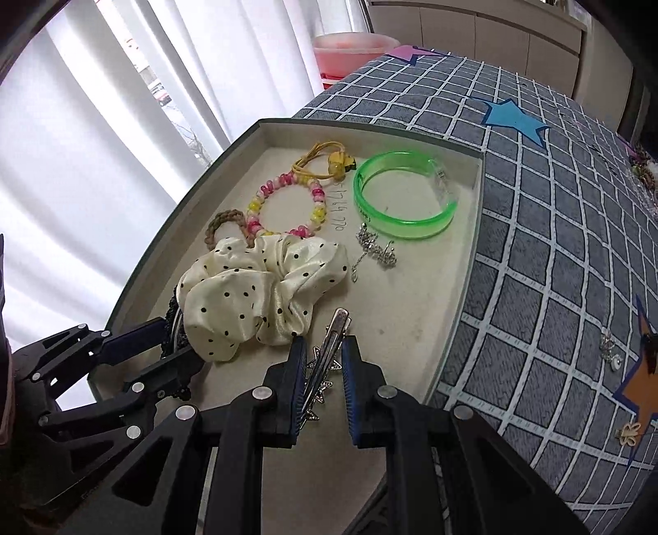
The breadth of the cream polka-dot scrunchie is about 0.06 m.
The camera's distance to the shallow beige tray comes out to 0.14 m.
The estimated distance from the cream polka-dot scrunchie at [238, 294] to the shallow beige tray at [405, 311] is 0.09 m.
